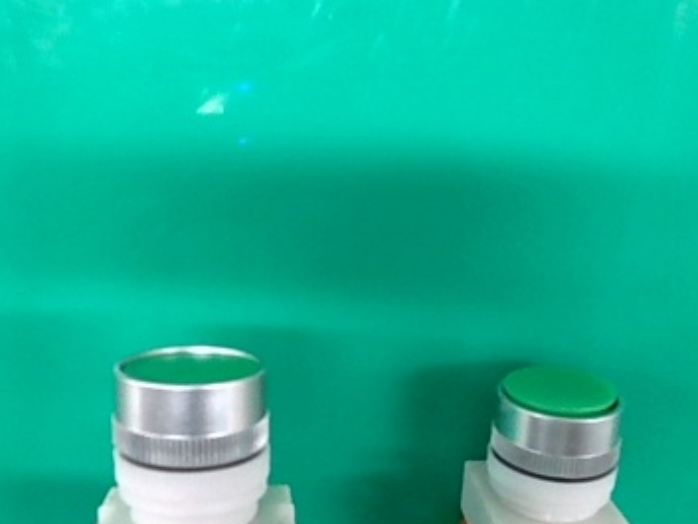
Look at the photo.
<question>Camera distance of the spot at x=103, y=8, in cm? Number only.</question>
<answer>16.0</answer>
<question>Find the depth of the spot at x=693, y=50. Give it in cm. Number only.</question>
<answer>17.6</answer>
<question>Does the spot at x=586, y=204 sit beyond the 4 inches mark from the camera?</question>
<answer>Yes.</answer>
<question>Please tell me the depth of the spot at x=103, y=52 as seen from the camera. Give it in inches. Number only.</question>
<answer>6.4</answer>
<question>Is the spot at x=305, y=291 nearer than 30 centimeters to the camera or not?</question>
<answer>Yes.</answer>
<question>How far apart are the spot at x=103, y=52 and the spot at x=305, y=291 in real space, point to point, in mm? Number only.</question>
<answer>69</answer>
